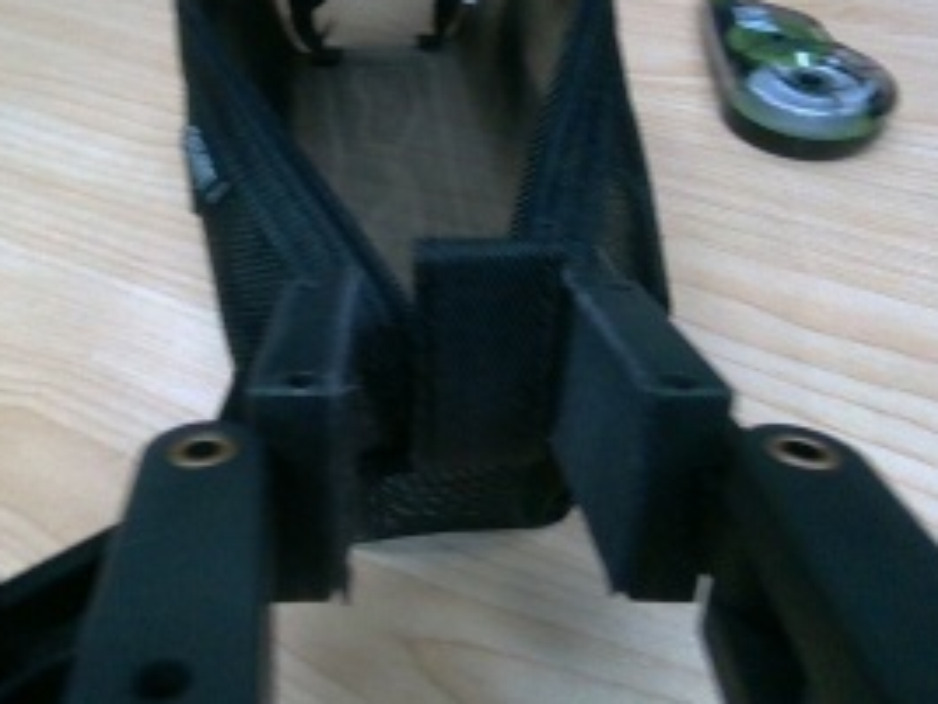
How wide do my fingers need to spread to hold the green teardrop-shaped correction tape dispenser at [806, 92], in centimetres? 5.9 cm
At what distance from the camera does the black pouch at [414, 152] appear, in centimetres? 24.0 cm
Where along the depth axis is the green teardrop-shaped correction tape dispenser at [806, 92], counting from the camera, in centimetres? 23.2 cm
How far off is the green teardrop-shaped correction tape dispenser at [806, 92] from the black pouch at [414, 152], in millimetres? 121 mm
